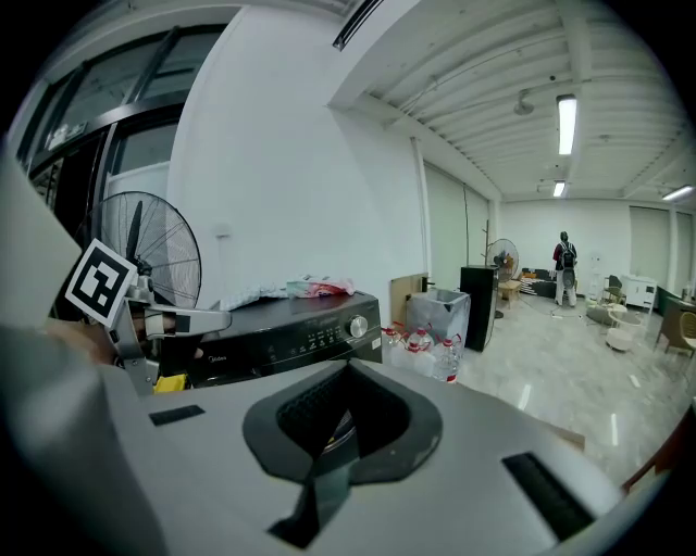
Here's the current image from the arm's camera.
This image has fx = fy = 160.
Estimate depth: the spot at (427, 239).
~173.8 centimeters
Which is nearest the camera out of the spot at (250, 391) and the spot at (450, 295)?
The spot at (250, 391)
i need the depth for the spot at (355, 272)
~132.2 centimeters
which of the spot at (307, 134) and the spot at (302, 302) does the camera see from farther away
The spot at (307, 134)
